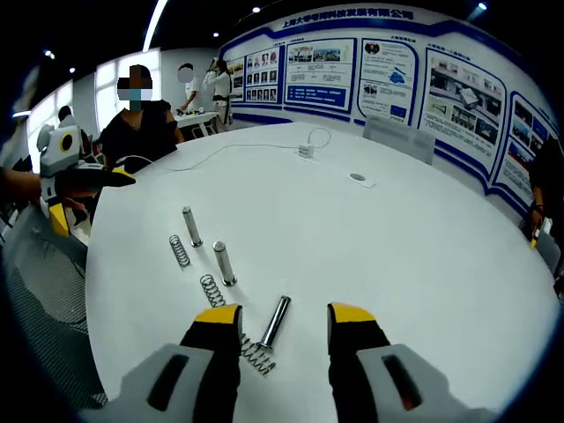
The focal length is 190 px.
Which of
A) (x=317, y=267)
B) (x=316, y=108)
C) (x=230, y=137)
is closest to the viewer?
(x=317, y=267)

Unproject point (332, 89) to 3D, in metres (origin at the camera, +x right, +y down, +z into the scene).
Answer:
(0.604, -1.640, 1.895)

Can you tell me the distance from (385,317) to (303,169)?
37.6cm

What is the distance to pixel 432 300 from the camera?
0.167 meters

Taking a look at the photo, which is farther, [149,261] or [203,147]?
[203,147]

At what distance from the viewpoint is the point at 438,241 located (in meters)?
0.255

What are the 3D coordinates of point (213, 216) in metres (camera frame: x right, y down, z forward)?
(-0.115, -0.003, 0.285)

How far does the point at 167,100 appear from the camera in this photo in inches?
116.87

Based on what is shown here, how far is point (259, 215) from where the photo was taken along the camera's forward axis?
0.959 ft

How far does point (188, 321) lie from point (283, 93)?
311.7cm

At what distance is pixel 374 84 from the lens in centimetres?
148.5

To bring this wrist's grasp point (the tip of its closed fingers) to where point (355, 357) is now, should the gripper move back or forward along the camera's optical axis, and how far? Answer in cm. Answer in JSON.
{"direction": "back", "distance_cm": 7.2}

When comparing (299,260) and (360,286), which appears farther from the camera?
(299,260)

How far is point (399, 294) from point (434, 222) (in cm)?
23.3

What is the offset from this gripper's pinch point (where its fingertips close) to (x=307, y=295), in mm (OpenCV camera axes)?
(19, 21, 59)

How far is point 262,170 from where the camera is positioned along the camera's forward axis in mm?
436

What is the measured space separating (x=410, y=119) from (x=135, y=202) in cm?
221.3

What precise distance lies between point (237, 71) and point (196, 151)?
3761mm

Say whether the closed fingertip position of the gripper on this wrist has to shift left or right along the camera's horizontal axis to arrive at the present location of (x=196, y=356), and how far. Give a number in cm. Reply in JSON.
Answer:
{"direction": "left", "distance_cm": 3.9}

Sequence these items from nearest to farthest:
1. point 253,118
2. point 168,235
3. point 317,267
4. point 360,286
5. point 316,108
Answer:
point 360,286 → point 317,267 → point 168,235 → point 316,108 → point 253,118

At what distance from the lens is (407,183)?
0.447m

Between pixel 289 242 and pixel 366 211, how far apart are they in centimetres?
16.5

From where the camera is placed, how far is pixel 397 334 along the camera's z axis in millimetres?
141

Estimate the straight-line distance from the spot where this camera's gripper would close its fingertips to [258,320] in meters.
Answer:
0.059

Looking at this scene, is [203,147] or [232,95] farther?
[232,95]

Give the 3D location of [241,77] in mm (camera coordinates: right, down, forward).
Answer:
(-885, -2892, 2923)

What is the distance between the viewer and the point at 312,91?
2110mm
